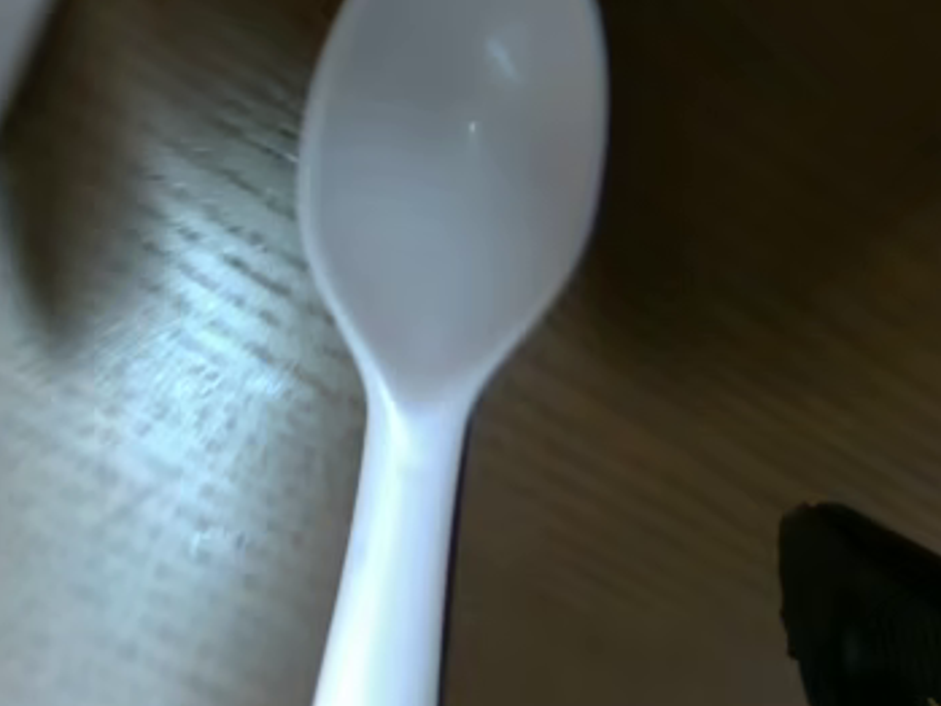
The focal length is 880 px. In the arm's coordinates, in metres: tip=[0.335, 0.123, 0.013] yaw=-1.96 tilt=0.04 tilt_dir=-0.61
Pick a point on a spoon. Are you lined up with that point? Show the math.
Spoon: pixel (451, 141)
Where the gripper would land: (352, 412)
Error right in the picture ~ 0.011 m
Error up in the picture ~ 0.040 m
Picture right, in the arm's axes = (cos(yaw), sin(yaw)) = (cos(-1.96), sin(-1.96)) = (-0.379, -0.925)
Picture up, in the arm's axes = (-sin(yaw), cos(yaw)) = (0.925, -0.379)
Move = error right * picture right + error up * picture up = 0.011 * (-0.379, -0.925) + 0.040 * (0.925, -0.379) = (0.033, -0.025) m
New position = tip + move = (0.335, 0.123) + (0.033, -0.025) = (0.368, 0.098) m
Distance to move = sqrt(0.033**2 + (-0.025)**2) = 0.041 m
Lined up (within 0.02 m)? 0.041 >= 0.02, so no
